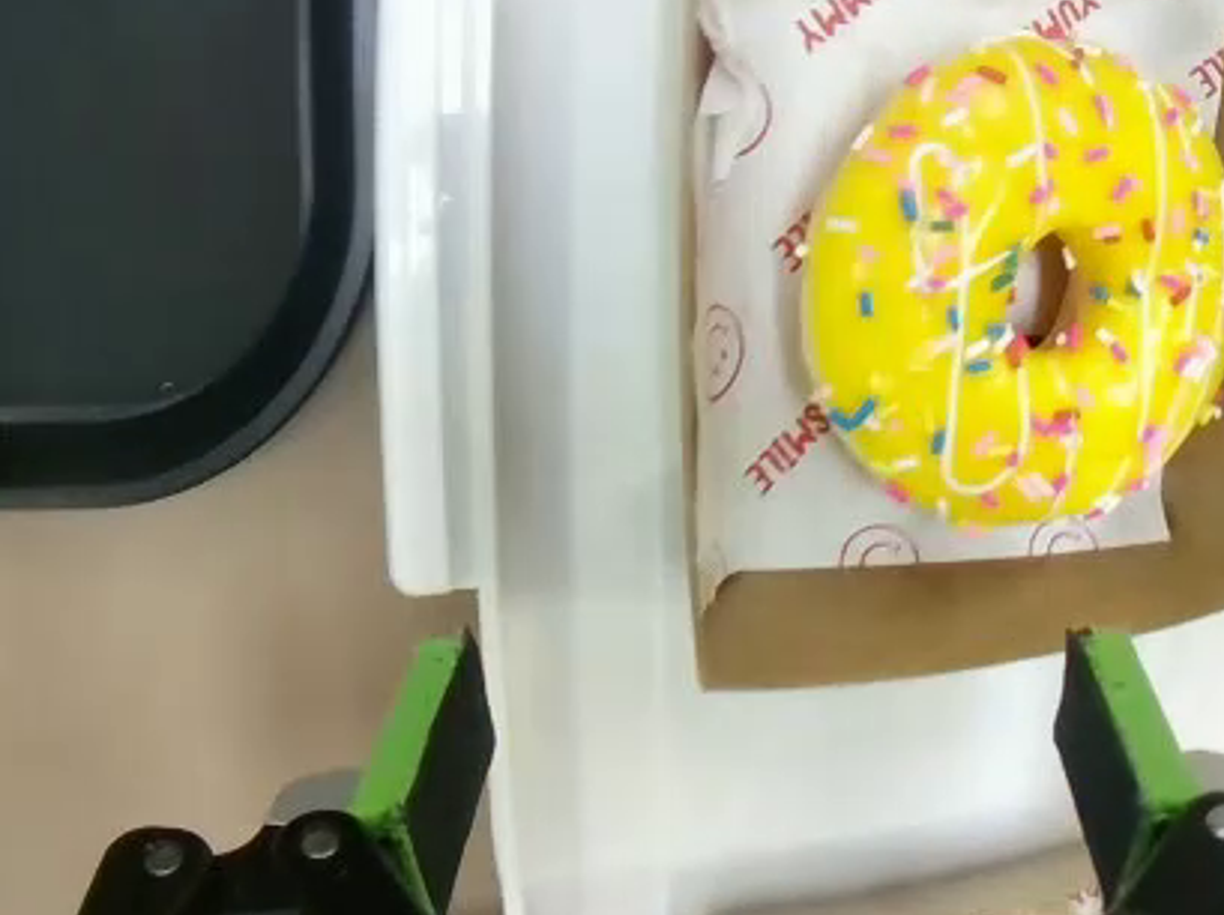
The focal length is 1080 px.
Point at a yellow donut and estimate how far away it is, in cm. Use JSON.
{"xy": [1019, 142], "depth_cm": 17.4}
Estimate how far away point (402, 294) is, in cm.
17.0
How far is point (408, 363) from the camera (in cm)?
17.2
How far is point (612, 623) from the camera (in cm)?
20.7
